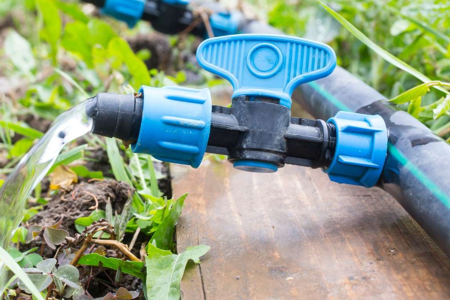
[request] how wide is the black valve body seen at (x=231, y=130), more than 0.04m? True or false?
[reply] false
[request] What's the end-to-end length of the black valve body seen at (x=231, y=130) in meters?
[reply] 0.080
